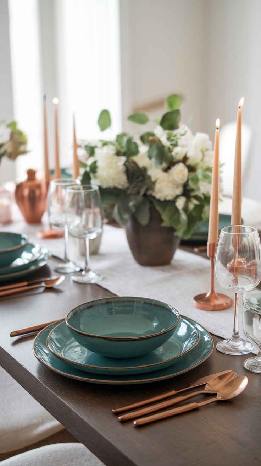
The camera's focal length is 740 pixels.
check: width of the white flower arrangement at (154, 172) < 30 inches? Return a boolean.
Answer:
true
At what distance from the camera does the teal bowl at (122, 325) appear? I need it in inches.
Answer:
It's roughly 48.1 inches from the lens.
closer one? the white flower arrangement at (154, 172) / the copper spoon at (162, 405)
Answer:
Should be the copper spoon.
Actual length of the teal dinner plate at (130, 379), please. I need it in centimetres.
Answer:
Roughly 25.5 centimetres at its longest.
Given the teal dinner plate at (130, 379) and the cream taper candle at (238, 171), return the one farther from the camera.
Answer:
The cream taper candle.
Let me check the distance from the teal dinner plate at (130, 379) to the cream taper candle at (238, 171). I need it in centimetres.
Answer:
About 42.0 centimetres apart.
